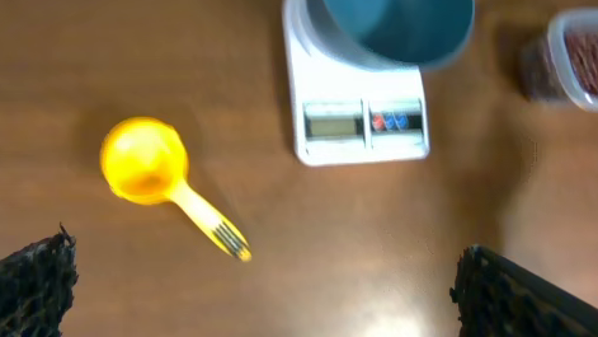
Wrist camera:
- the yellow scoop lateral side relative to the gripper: Left.
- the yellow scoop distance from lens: 349 millimetres.
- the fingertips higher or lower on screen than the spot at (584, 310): Higher.
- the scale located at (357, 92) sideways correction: 87 millimetres to the right.
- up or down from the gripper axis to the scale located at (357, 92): Down.
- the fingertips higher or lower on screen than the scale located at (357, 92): Lower.
